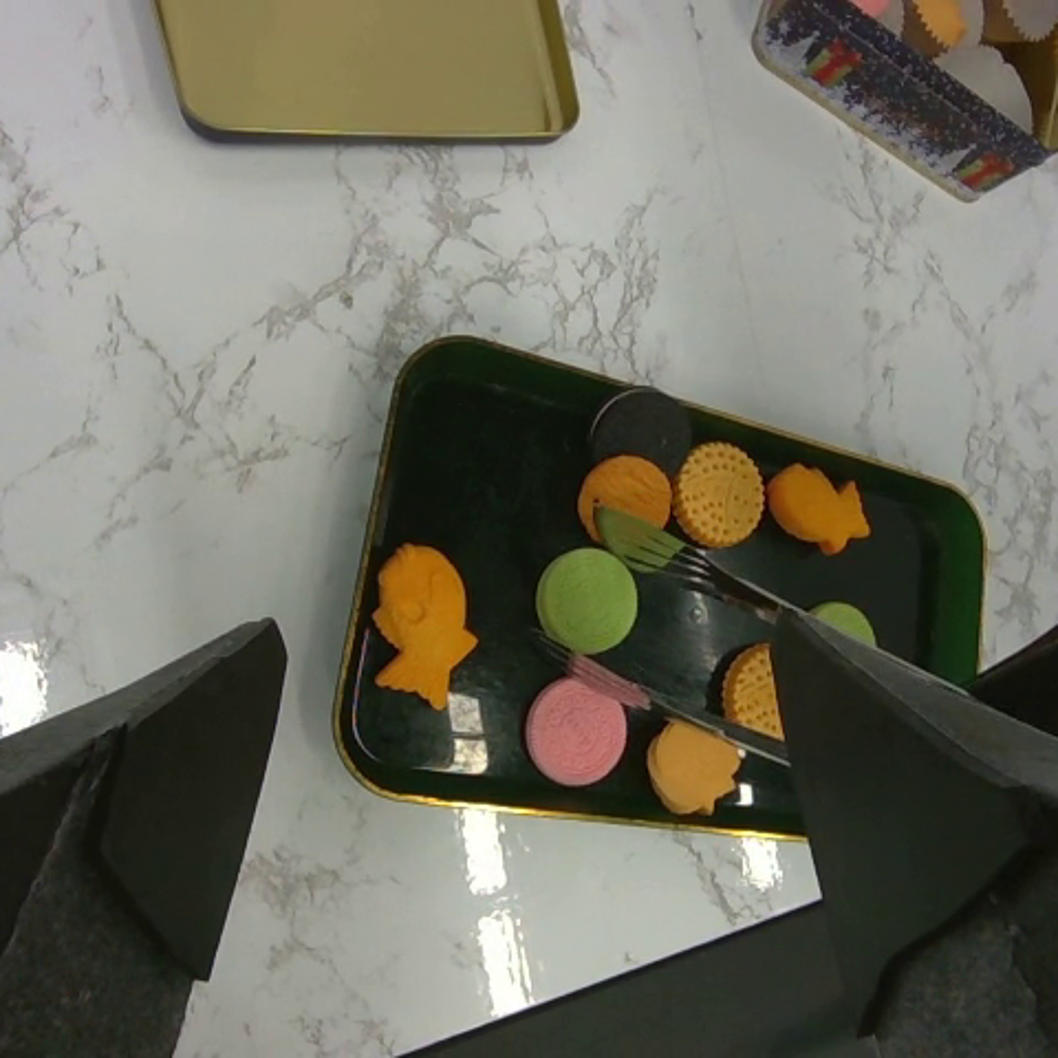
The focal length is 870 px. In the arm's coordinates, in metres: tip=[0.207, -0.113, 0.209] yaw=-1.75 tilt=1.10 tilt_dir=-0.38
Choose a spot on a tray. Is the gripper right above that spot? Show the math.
Tray: pixel (263, 67)
Going straight down, the gripper lands at: (347, 664)
Error right in the image ≈ -0.042 m
Error up in the image ≈ 0.240 m
Image right, in the arm's axes = (cos(yaw), sin(yaw)) = (cos(-1.75), sin(-1.75)) = (-0.178, -0.984)
Image up, in the arm's axes = (-sin(yaw), cos(yaw)) = (0.984, -0.178)
Move = error right * image right + error up * image up = -0.042 * (-0.178, -0.984) + 0.240 * (0.984, -0.178) = (0.244, -0.001) m
Target = tip + move = (0.207, -0.113) + (0.244, -0.001) = (0.451, -0.114) m
Length of the move = sqrt(0.244^2 + (-0.001)^2) = 0.244 m
Lined up (within 0.02 m)? 0.244 >= 0.02, so no
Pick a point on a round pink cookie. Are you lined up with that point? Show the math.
Round pink cookie: pixel (576, 728)
Going straight down, the gripper lands at: (347, 664)
Error right in the image ≈ 0.097 m
Error up in the image ≈ -0.024 m
Image right, in the arm's axes = (cos(yaw), sin(yaw)) = (cos(-1.75), sin(-1.75)) = (-0.178, -0.984)
Image up, in the arm's axes = (-sin(yaw), cos(yaw)) = (0.984, -0.178)
Move = error right * image right + error up * image up = 0.097 * (-0.178, -0.984) + (-0.024) * (0.984, -0.178) = (-0.041, -0.091) m
Target = tip + move = (0.207, -0.113) + (-0.041, -0.091) = (0.166, -0.204) m
Length of the move = sqrt((-0.041)^2 + (-0.091)^2) = 0.100 m
Lined up (within 0.02 m)? 0.100 >= 0.02, so no
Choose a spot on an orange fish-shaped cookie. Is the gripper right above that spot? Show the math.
Orange fish-shaped cookie: pixel (821, 516)
Going straight down, the gripper lands at: (347, 664)
Error right in the image ≈ 0.219 m
Error up in the image ≈ 0.071 m
Image right, in the arm's axes = (cos(yaw), sin(yaw)) = (cos(-1.75), sin(-1.75)) = (-0.178, -0.984)
Image up, in the arm's axes = (-sin(yaw), cos(yaw)) = (0.984, -0.178)
Move = error right * image right + error up * image up = 0.219 * (-0.178, -0.984) + 0.071 * (0.984, -0.178) = (0.031, -0.228) m
Target = tip + move = (0.207, -0.113) + (0.031, -0.228) = (0.238, -0.341) m
Length of the move = sqrt(0.031^2 + (-0.228)^2) = 0.230 m
Lined up (within 0.02 m)? 0.230 >= 0.02, so no
